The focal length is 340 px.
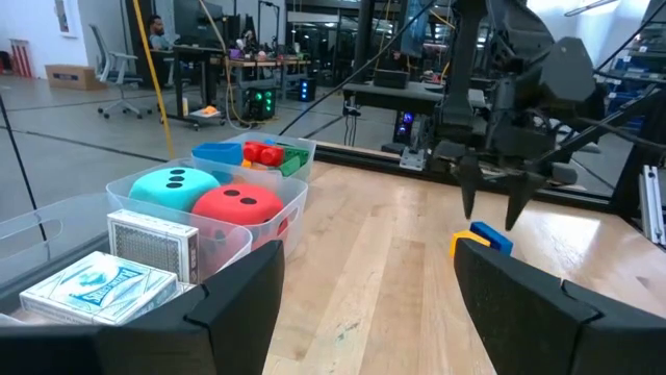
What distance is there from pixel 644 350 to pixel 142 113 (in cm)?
441.9

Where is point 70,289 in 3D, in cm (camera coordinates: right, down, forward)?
(-22.2, 8.2, 27.8)

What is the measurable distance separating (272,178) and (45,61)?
18.033 ft

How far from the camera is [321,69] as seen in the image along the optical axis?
424.8cm

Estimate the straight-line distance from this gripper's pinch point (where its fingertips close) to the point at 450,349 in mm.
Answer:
270

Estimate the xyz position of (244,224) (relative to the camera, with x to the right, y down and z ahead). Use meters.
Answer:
(-0.097, 0.035, 0.355)

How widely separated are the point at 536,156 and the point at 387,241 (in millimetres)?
222

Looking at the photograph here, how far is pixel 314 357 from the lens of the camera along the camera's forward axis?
0.975 feet

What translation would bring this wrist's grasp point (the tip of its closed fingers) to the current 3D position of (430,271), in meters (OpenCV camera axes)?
(0.113, 0.085, 0.328)

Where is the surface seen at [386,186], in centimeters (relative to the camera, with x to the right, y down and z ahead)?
(10.5, -0.8, 70.2)

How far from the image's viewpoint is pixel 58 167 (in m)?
2.341

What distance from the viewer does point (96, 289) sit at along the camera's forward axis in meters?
0.282

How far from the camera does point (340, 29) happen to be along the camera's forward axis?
4.039 meters

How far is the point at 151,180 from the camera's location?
0.389 metres

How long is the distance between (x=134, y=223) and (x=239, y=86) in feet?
11.532

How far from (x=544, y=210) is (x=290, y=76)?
3.878m

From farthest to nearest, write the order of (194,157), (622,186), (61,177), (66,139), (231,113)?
(231,113) → (66,139) → (61,177) → (622,186) → (194,157)

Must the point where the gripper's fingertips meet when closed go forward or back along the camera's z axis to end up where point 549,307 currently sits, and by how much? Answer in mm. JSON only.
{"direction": "back", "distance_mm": 45}

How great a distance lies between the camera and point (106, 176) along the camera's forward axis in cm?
229.8

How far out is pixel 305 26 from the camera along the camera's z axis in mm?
4050

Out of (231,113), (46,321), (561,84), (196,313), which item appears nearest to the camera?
(196,313)

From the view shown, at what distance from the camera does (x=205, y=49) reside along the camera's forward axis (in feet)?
10.674

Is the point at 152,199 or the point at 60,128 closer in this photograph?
the point at 152,199

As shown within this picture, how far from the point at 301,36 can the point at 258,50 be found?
68.3 centimetres

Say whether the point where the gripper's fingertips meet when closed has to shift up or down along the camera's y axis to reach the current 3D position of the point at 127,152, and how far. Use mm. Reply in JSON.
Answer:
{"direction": "up", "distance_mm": 332}

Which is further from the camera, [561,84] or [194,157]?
[194,157]

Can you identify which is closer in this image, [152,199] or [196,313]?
[196,313]
